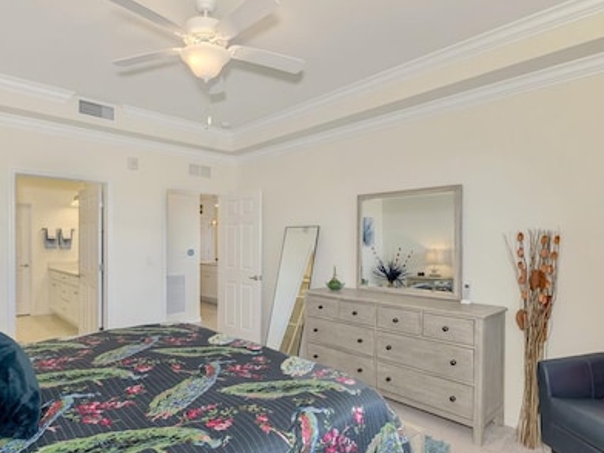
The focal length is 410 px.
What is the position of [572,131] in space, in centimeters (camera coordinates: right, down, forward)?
(185, -65, 308)

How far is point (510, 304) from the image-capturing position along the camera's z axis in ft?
10.8

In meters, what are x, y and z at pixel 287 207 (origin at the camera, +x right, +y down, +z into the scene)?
(-0.21, -0.23, 5.01)

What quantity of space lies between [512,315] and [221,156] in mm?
3901

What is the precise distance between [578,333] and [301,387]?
2.26 meters

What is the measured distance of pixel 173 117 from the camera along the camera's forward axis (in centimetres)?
468

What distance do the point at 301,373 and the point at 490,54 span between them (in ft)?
8.58

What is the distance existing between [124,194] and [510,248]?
3.91 m

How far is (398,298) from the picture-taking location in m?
3.68

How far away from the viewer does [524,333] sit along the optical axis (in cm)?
313

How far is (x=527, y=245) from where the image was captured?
128 inches

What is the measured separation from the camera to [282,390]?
1.70 meters

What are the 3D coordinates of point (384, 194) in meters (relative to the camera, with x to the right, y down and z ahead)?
(0.76, -0.30, 4.03)

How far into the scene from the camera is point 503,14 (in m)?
2.80

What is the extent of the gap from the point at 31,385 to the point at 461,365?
2.67 m

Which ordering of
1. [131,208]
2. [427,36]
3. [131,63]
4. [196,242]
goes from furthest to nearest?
1. [196,242]
2. [131,208]
3. [427,36]
4. [131,63]

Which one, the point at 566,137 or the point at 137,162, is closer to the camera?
the point at 566,137

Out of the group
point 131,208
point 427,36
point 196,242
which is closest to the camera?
point 427,36

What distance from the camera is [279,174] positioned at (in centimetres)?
513

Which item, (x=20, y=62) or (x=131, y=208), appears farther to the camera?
(x=131, y=208)

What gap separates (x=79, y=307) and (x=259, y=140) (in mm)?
3088

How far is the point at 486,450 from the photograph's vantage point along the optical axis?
284 cm

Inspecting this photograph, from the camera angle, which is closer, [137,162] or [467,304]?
[467,304]
